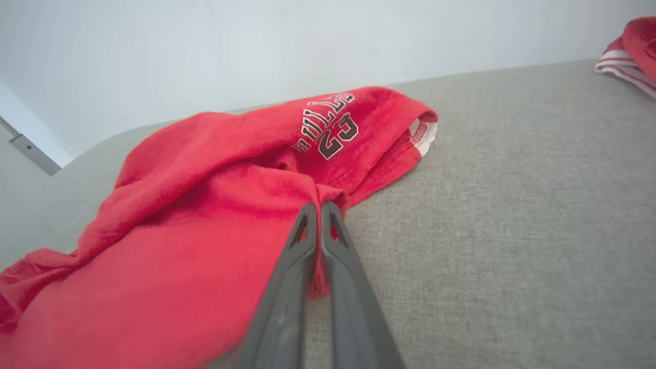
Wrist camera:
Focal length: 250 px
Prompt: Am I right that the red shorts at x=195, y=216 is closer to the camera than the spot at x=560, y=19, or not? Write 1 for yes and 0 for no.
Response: 1

